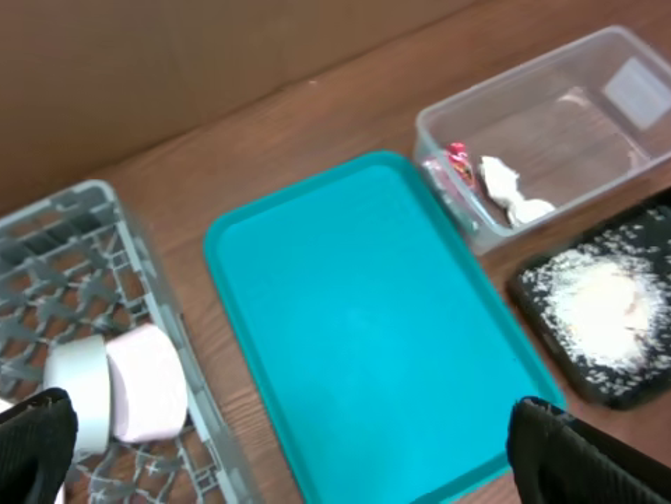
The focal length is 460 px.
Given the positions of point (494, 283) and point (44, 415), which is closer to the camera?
point (44, 415)

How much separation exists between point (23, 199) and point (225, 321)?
0.338m

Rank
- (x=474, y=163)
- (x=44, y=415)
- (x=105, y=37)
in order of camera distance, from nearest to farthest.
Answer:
1. (x=44, y=415)
2. (x=105, y=37)
3. (x=474, y=163)

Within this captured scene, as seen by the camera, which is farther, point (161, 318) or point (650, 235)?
point (650, 235)

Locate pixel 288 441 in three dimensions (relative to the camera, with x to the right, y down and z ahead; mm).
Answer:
(-52, 208, 495)

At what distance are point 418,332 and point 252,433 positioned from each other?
0.742ft

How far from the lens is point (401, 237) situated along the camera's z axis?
23.58 inches

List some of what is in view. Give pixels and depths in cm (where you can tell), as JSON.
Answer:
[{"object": "white cup", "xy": [74, 392]}, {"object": "pale bowl", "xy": [148, 381], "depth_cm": 40.7}]

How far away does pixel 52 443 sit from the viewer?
0.268ft

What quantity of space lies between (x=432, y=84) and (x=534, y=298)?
34.6 centimetres

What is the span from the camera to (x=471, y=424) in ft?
1.699

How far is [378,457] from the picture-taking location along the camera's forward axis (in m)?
0.501

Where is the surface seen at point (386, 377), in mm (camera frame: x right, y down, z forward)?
(58, 145, 533)

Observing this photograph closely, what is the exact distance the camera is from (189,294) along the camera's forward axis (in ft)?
1.838

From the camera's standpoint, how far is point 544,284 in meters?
0.584

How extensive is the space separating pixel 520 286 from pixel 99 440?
0.493 metres

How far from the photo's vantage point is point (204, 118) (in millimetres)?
647

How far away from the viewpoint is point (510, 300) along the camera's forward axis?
578mm
